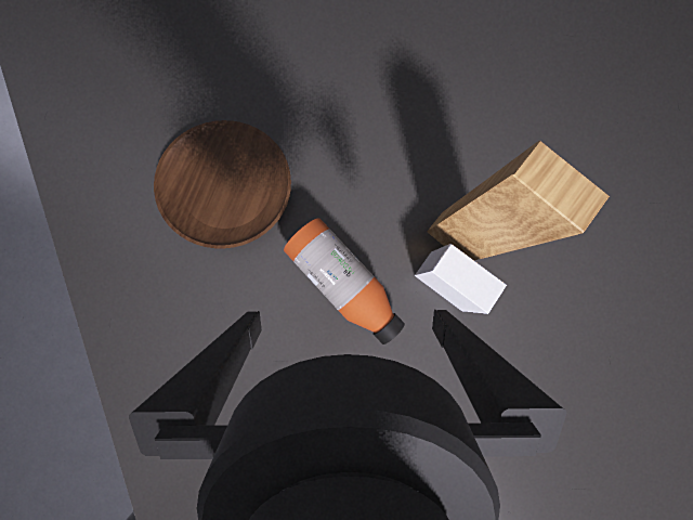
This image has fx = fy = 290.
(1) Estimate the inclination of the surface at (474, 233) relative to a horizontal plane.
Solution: approx. 90°
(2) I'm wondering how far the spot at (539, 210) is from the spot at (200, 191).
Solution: approx. 310 mm
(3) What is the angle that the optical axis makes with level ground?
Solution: approx. 82°
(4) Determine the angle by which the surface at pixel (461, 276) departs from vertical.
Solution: approx. 90°
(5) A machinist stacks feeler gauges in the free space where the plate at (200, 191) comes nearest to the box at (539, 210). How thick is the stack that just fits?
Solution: approx. 155 mm
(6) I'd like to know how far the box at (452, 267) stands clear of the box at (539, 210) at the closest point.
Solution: approx. 13 mm
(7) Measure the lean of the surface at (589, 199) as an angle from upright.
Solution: approx. 90°
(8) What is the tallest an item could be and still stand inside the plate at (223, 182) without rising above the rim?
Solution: approx. 9 mm
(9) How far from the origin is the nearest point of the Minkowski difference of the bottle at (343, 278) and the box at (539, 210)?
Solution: approx. 83 mm
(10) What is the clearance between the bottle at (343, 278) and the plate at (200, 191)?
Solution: approx. 30 mm
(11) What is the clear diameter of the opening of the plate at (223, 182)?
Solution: approx. 134 mm
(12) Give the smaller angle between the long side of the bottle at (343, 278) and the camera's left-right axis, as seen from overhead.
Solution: approx. 47°
